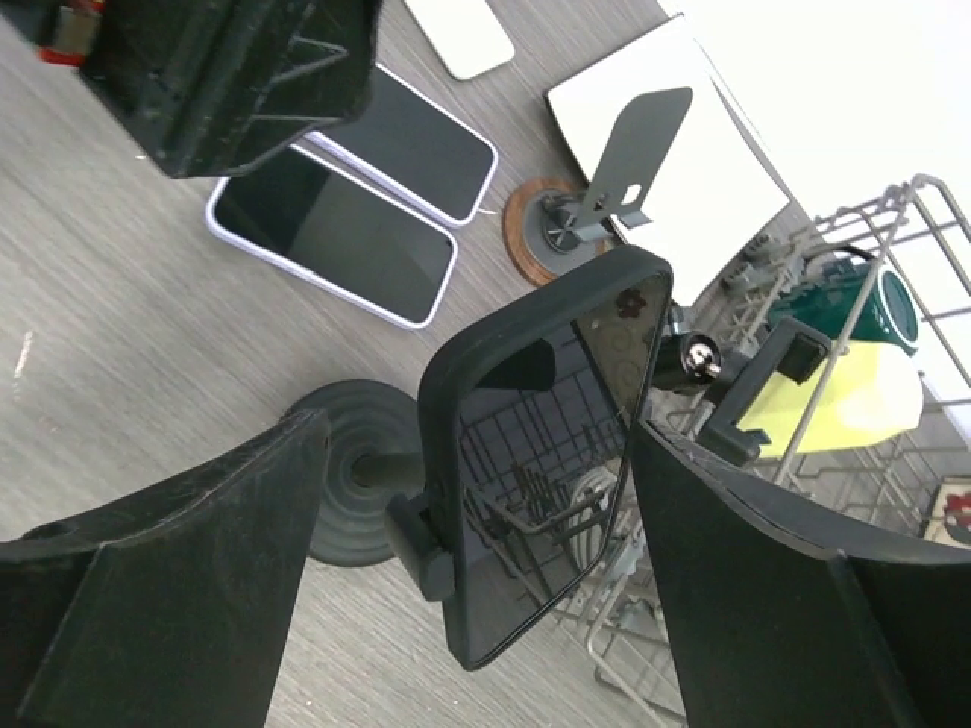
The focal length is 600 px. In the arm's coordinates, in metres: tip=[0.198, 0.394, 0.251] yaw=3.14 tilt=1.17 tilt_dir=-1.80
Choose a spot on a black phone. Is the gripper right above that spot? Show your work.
Black phone: pixel (527, 466)
Spot straight below the gripper: (476, 435)
Error right in the image ≈ 0.019 m
Error up in the image ≈ -0.007 m
Image right, in the arm's axes = (cos(yaw), sin(yaw)) = (cos(3.14), sin(3.14)) = (-1.000, 0.002)
Image up, in the arm's axes = (-sin(yaw), cos(yaw)) = (-0.002, -1.000)
Move = error right * image right + error up * image up = 0.019 * (-1.000, 0.002) + (-0.007) * (-0.002, -1.000) = (-0.019, 0.007) m
Target = tip + move = (0.198, 0.394) + (-0.019, 0.007) = (0.179, 0.401) m
Distance to move = sqrt((-0.019)^2 + 0.007^2) = 0.02025 m
Lined up (within 0.02 m)? 0.02025 >= 0.02, so no
